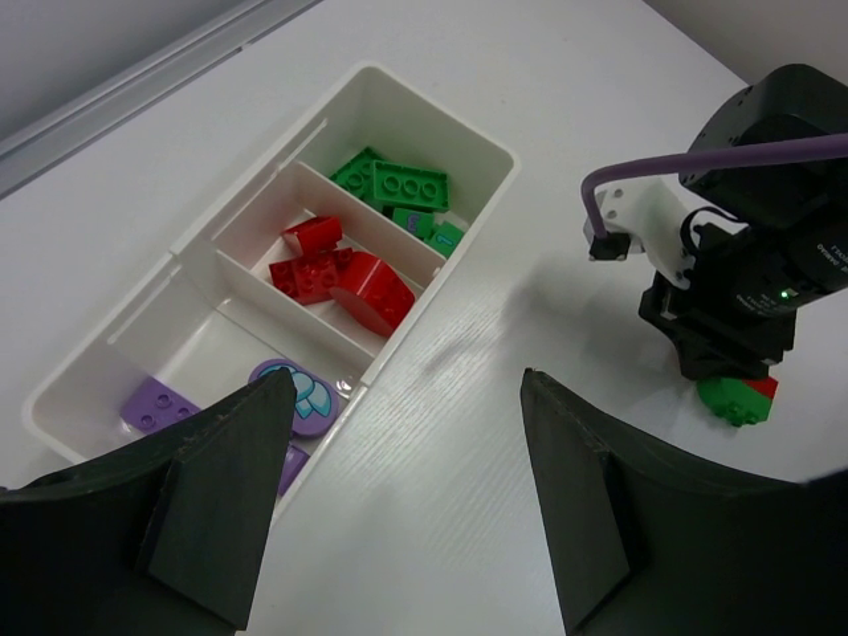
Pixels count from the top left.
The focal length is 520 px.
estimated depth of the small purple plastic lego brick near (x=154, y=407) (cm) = 33.9
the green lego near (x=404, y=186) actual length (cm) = 6.2
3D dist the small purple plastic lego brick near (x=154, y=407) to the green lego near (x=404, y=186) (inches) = 9.3
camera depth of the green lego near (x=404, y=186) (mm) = 398
